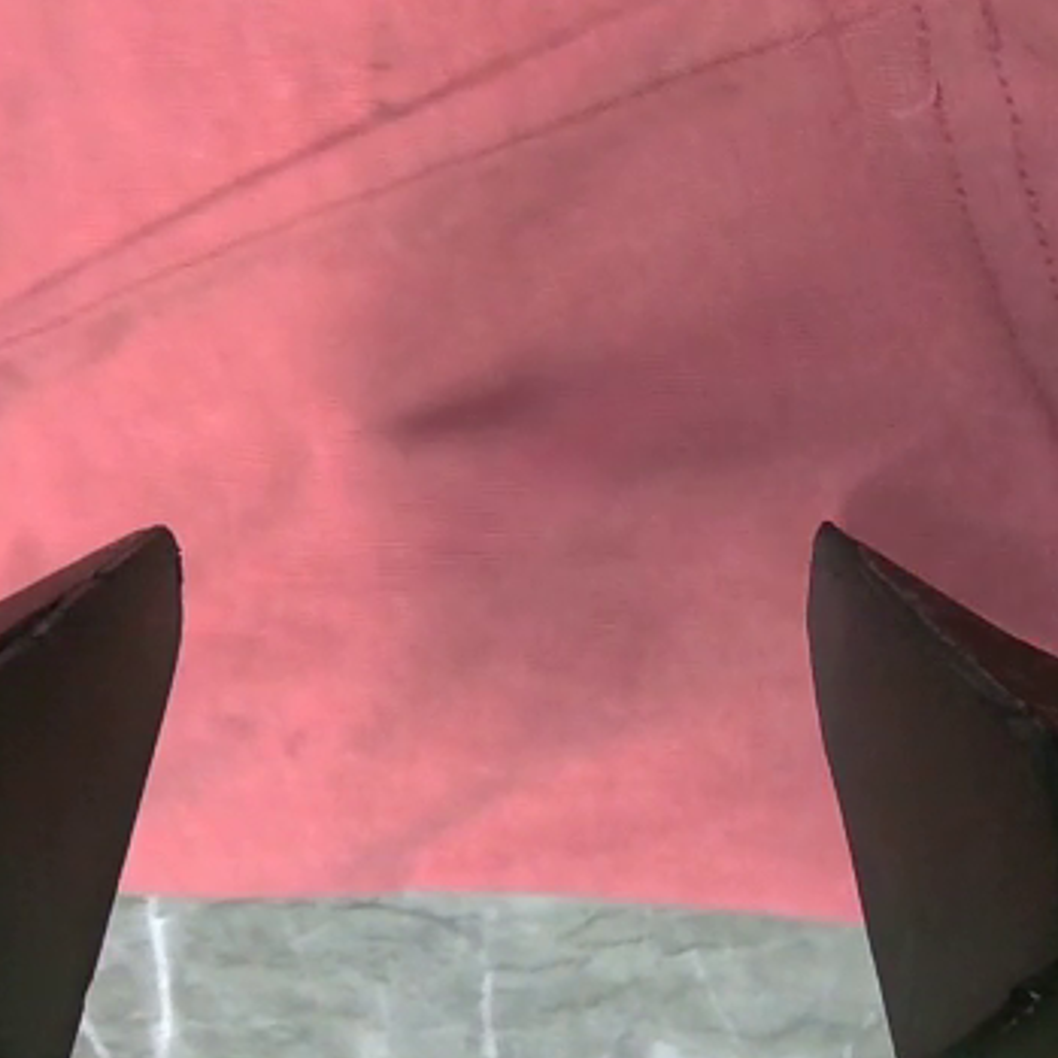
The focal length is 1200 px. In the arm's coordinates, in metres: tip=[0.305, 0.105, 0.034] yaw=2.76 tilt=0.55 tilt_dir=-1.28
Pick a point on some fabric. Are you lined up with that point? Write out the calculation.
Fabric: at (468, 159)
Going straight down, the gripper lands at: (546, 484)
Offset right in the picture ≈ -0.010 m
Offset up in the picture ≈ 0.044 m
Picture right, in the arm's axes = (cos(yaw), sin(yaw)) = (cos(2.76), sin(2.76)) = (-0.928, 0.372)
Picture up, in the arm's axes = (-sin(yaw), cos(yaw)) = (-0.372, -0.928)
Move = offset right × picture right + offset up × picture up = -0.010 × (-0.928, 0.372) + 0.044 × (-0.372, -0.928) = (-0.007, -0.045) m
Target = tip + move = (0.305, 0.105) + (-0.007, -0.045) = (0.298, 0.060) m
Length of the move = √((-0.007)² + (-0.045)²) = 0.046 m
Lined up (within 0.02 m)? 0.046 ≥ 0.02, so no
